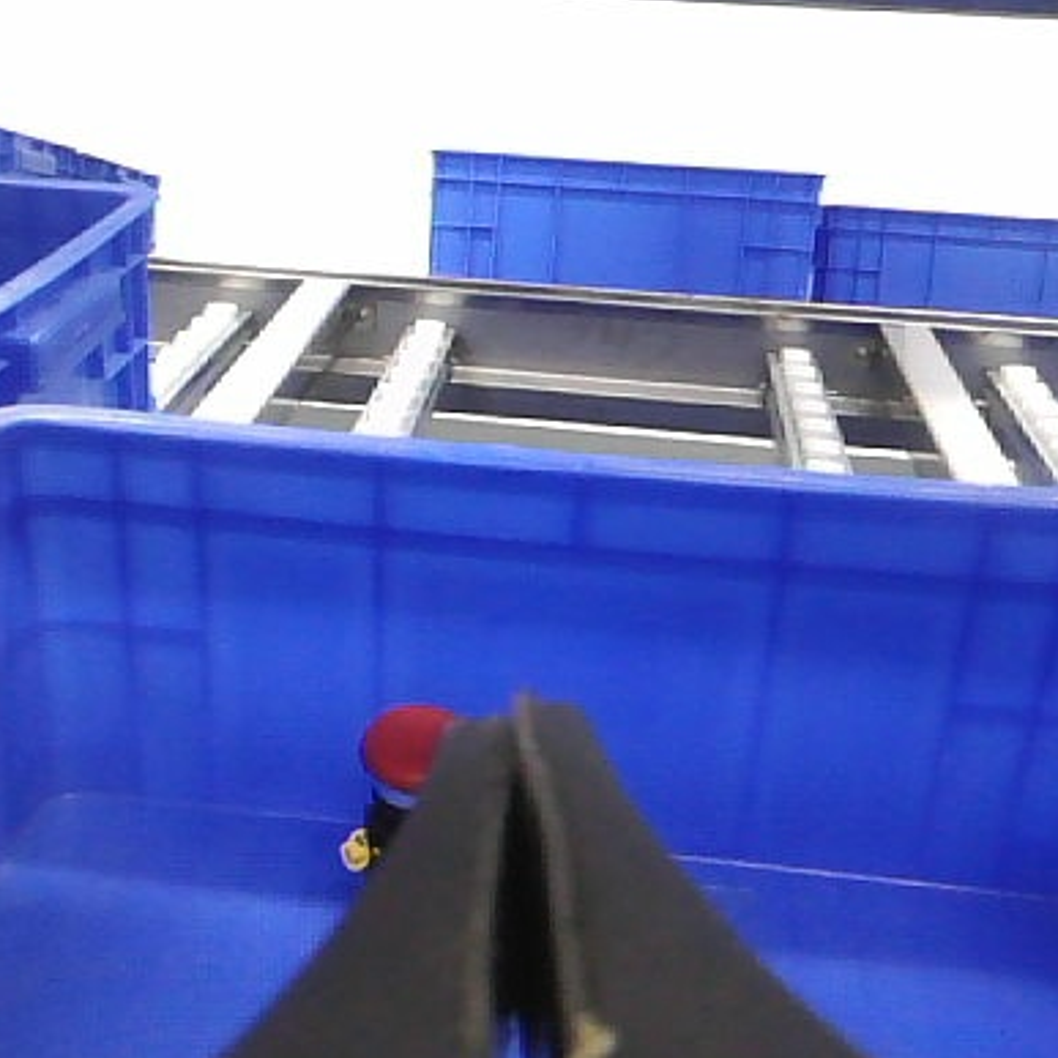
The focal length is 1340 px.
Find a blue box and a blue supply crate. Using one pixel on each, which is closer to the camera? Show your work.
Blue box: pixel (889, 258), depth: about 147.1 cm
Blue supply crate: pixel (512, 217), depth: about 128.3 cm
Compare the depths: 128.3 < 147.1
Answer: blue supply crate
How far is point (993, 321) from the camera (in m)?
1.003
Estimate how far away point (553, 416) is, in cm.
105.4
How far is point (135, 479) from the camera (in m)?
0.456
